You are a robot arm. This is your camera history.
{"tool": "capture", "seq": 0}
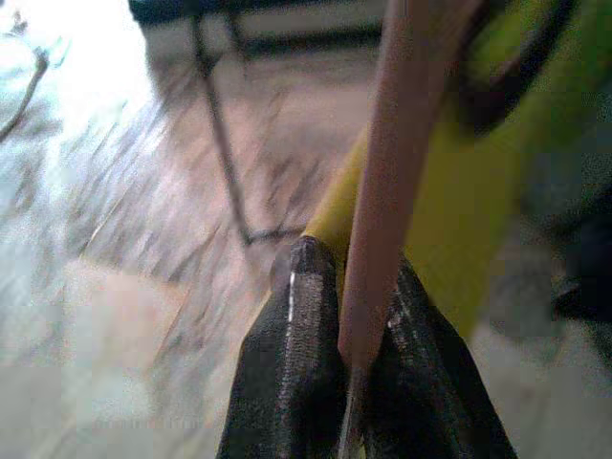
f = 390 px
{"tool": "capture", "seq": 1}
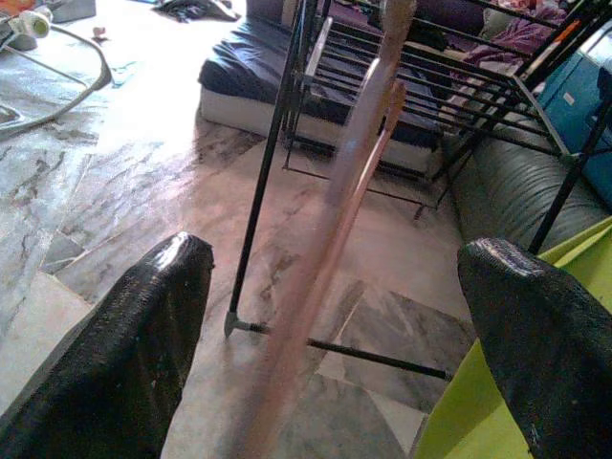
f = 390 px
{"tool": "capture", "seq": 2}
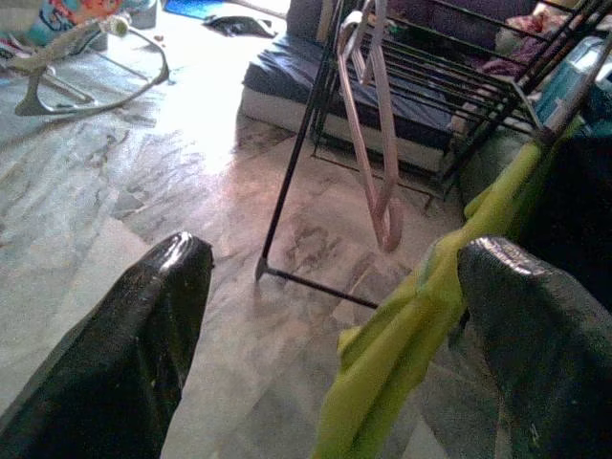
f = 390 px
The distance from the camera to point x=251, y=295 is 0.978 m.
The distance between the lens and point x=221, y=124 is 1.520 m.
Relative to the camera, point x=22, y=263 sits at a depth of 0.882 m.
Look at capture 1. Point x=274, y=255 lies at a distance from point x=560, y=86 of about 0.849 m.
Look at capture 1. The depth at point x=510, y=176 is 0.981 m.
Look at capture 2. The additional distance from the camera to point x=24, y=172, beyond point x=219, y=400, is 0.294 m.
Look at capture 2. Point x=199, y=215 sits 1.135 m from the camera.
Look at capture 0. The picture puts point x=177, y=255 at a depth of 0.905 m.
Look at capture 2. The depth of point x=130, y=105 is 1.448 m.
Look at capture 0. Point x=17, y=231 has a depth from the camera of 0.969 m.
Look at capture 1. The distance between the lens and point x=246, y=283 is 0.959 m.
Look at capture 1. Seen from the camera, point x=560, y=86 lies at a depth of 0.975 m.
